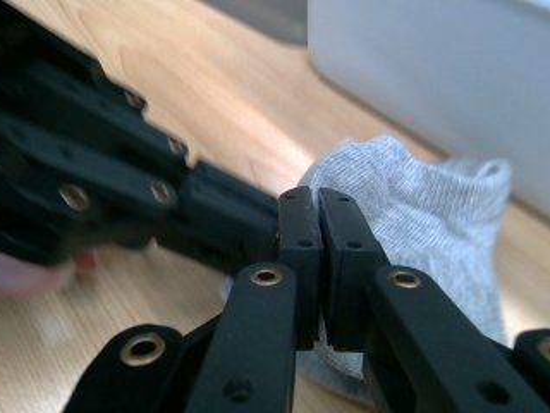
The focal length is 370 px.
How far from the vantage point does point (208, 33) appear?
243 millimetres

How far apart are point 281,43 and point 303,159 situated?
0.321 ft

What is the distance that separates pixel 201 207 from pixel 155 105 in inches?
4.85

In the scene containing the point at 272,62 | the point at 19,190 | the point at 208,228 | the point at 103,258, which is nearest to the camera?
the point at 19,190

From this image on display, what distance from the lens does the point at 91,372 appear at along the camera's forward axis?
52mm

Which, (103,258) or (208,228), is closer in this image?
(208,228)

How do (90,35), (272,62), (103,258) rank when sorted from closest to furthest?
(103,258) → (272,62) → (90,35)

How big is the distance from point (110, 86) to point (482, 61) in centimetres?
13.1

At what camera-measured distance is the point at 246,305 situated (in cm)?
6.0

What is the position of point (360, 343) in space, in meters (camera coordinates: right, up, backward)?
(0.018, -0.029, -0.078)

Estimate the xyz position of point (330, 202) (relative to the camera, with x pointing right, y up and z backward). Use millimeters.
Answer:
(14, 1, -94)

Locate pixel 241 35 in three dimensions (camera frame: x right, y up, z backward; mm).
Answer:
(-21, 110, -240)

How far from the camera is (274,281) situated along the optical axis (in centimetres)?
6.7

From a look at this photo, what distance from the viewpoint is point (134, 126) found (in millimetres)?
117

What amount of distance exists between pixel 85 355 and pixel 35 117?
0.078 meters

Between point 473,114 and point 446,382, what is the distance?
13.4cm

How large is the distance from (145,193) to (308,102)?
5.06 inches

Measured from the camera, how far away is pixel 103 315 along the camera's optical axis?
0.135 m

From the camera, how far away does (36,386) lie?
121 millimetres

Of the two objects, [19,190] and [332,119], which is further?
[332,119]

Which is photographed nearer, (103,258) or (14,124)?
(14,124)

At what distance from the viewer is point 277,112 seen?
0.197 m

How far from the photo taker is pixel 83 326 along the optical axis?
0.133 m
